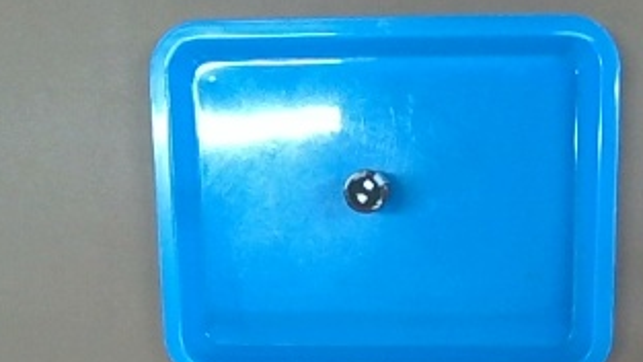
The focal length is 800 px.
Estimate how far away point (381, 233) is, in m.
0.61
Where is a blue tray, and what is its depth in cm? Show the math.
Location: (457, 266)
Opposite edges: (157, 199), (615, 199)
Span in the image = 615 - 157 = 458 px
Physical span ≈ 33.4 cm
Distance = focal length × physical span / span in the image = 800 × 33.4 / 458 = 58.3 cm
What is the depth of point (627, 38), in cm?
58.0
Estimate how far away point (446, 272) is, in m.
0.61
